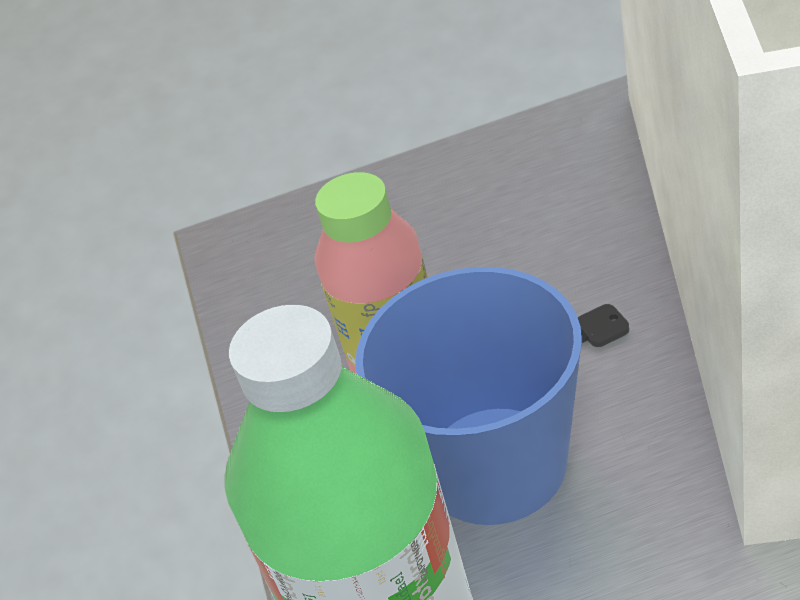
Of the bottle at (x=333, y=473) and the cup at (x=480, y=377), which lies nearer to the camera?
the bottle

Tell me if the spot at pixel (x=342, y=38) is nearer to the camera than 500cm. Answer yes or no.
yes

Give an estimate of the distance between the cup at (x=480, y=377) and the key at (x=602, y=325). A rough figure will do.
It's about 7cm.

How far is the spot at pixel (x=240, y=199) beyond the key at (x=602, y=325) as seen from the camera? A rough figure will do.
My estimate is 150cm.

